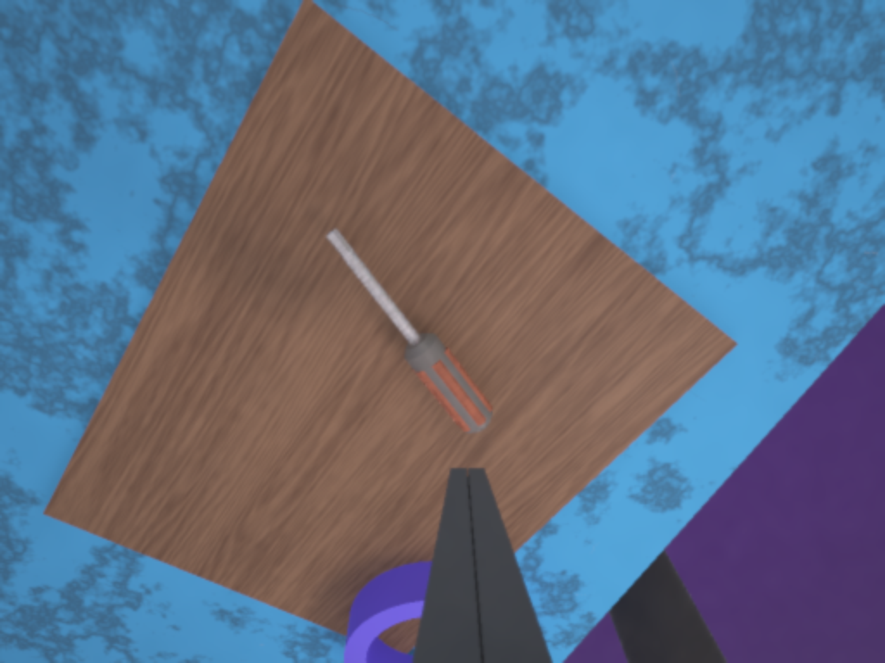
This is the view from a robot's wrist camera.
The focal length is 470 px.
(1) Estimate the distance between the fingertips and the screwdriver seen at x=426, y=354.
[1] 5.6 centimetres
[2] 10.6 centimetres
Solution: 1
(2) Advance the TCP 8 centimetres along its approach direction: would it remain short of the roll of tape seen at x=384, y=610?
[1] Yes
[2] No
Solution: 2
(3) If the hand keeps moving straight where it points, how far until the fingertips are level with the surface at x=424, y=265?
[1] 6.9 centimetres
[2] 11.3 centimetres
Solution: 1
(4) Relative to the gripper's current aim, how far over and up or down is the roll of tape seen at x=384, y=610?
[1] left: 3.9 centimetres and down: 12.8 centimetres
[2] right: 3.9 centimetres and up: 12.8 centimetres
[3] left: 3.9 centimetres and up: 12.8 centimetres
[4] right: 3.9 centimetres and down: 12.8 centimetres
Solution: 1
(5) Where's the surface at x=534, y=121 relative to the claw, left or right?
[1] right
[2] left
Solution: 1
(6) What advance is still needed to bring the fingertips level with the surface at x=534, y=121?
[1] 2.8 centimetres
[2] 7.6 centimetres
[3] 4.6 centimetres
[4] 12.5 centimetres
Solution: 2
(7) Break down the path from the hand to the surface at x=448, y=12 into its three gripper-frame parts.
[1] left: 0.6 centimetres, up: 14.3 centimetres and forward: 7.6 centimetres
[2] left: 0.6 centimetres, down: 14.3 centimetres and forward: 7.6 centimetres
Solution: 1
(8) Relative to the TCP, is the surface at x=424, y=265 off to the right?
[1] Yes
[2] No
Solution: 2
